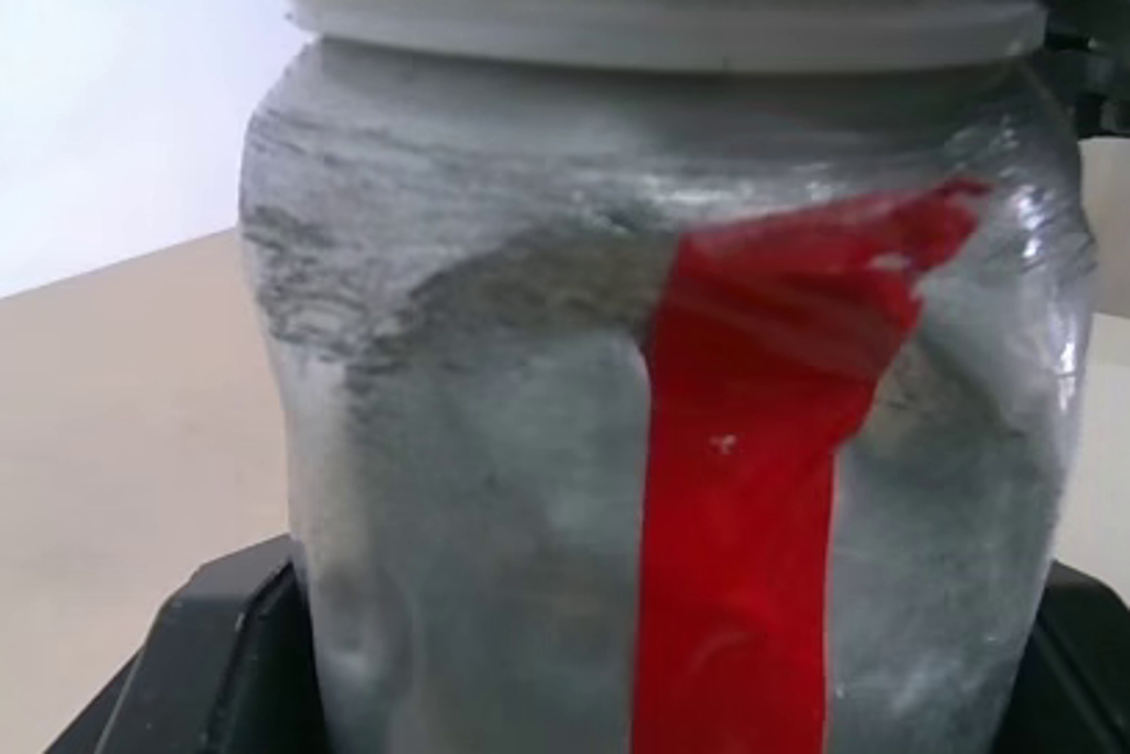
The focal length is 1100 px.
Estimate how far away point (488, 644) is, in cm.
6.4
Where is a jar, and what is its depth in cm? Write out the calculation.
Pixel: (530, 666)
Endpoints: (293, 505), (1074, 446)
Apparent size = √((1074 - 293)² + (505 - 446)²) = 783 px
Physical size ≈ 4.6 cm
Depth = focal length · physical size / apparent size = 1100 · 4.6 / 783 = 6.5 cm
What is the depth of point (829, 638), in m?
0.062
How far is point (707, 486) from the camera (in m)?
0.058
